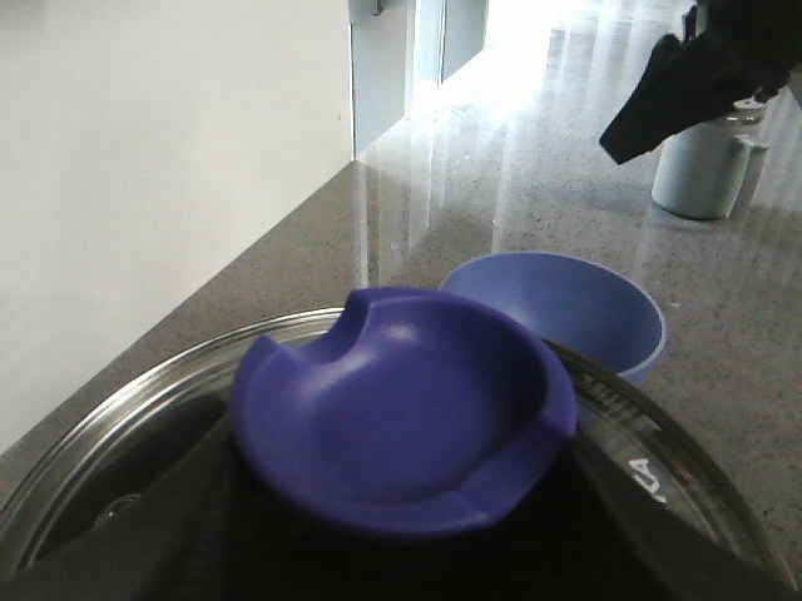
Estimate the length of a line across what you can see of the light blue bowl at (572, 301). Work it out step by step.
True size ≈ 14.3 cm
Edge pixels: (480, 257), (663, 346)
Size in the image = √((663 − 480)² + (346 − 257)²) = 203 px
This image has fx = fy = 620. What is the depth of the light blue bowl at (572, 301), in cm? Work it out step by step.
Depth = focal length × true size ÷ size in the image = 620 × 14.3 ÷ 203 = 43.7 cm
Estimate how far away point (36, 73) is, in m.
0.347
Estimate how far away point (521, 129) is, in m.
0.909
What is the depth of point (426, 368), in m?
0.130
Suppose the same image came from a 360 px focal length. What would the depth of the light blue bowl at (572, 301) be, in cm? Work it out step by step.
Depth = focal length × true size ÷ size in the image = 360 × 14.3 ÷ 203 = 25.4 cm
